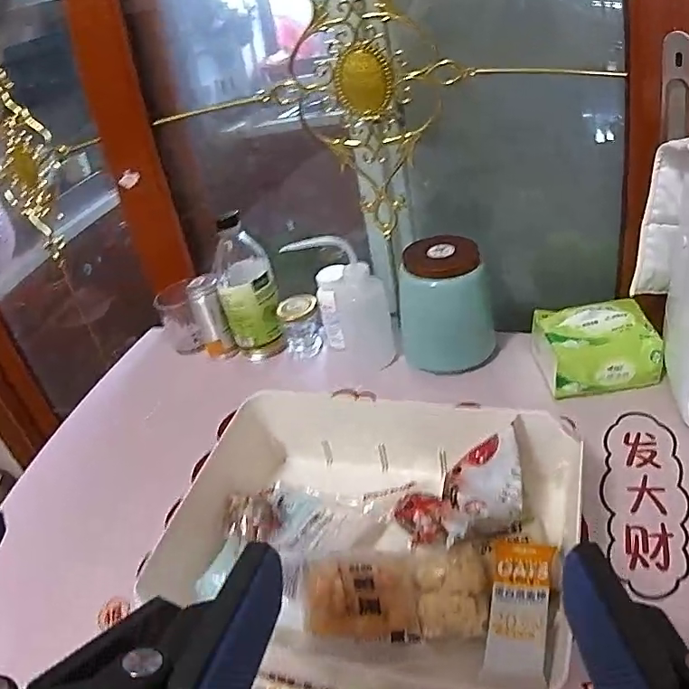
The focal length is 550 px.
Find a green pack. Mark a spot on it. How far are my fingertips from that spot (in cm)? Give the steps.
Where the fingertips would meet: at (426, 559), depth ≈ 12.9 cm
Green pack: at (598, 345), depth ≈ 56.8 cm
Forward = object depth - fingertip depth = 56.8 - 12.9 = 43.9 cm
Right of the fingertips ≈ 18.8 cm
Down from the fingertips ≈ -10.2 cm
Distance = √(forward² + right² + down²) = √(43.9² + 18.8² + (-10.2)²) = 48.8 cm
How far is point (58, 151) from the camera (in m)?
0.695
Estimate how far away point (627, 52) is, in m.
0.471
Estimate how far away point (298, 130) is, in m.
0.608
